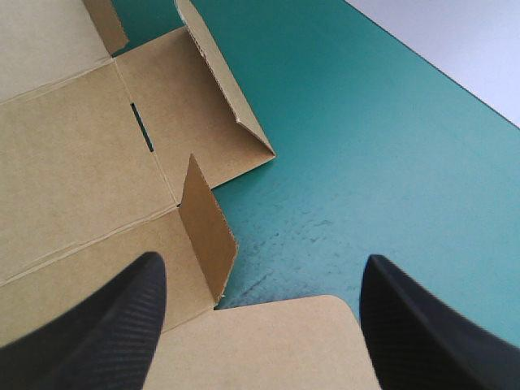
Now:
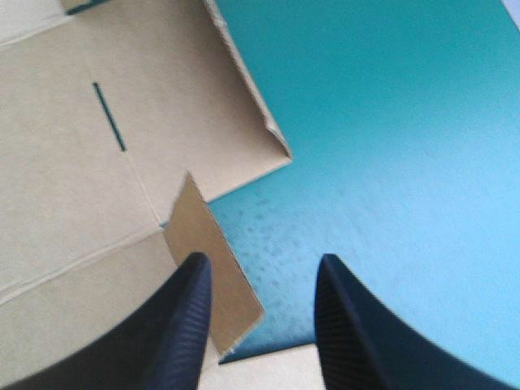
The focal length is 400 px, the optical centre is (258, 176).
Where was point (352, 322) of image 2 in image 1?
on the gripper
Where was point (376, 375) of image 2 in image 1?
on the gripper
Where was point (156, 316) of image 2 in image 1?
on the gripper
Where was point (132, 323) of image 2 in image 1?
on the gripper
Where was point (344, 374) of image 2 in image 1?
on the gripper
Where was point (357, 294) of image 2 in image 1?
on the gripper
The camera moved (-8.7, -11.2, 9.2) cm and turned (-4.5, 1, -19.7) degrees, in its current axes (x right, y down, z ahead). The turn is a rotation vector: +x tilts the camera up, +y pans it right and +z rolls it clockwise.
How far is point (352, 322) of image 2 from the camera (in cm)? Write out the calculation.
In image 1: it moves with the camera, so can't triangulate
Depth by eye: about 8.3 cm
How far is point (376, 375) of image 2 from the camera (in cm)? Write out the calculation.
In image 1: it moves with the camera, so can't triangulate
Depth by eye: about 6.5 cm
